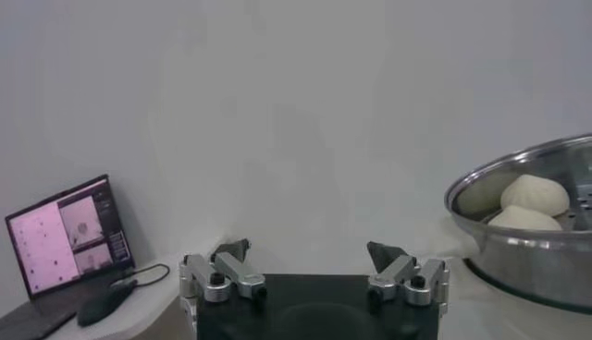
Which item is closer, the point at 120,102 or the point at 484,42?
the point at 484,42

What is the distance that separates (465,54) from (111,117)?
86.2 centimetres

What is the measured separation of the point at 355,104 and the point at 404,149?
5.75 inches

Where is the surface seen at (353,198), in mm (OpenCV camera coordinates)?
(130, 62, 706)

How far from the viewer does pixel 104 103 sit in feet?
2.616

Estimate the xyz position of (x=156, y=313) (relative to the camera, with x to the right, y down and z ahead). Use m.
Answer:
(-0.221, 0.223, 0.473)

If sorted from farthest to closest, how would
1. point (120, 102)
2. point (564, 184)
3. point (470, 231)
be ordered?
1. point (120, 102)
2. point (564, 184)
3. point (470, 231)

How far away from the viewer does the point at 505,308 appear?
325 mm

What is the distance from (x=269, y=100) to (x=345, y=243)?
38.2 centimetres

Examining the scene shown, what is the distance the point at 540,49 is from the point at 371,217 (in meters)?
0.475

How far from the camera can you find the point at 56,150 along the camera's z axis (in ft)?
2.769

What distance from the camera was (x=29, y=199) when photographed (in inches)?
34.87

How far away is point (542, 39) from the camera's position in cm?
58.5

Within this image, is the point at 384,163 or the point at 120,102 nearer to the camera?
the point at 384,163

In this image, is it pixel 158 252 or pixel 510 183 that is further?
pixel 158 252

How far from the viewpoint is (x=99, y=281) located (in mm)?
766

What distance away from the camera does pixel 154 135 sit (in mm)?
780

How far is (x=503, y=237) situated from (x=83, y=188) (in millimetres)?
921

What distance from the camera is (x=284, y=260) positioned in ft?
2.481

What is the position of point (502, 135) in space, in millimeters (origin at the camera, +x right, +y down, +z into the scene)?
(427, -75, 627)

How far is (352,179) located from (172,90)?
495 millimetres

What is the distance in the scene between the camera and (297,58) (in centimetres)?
68.9

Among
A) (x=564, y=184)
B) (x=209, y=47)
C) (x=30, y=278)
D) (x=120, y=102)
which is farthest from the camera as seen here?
(x=30, y=278)
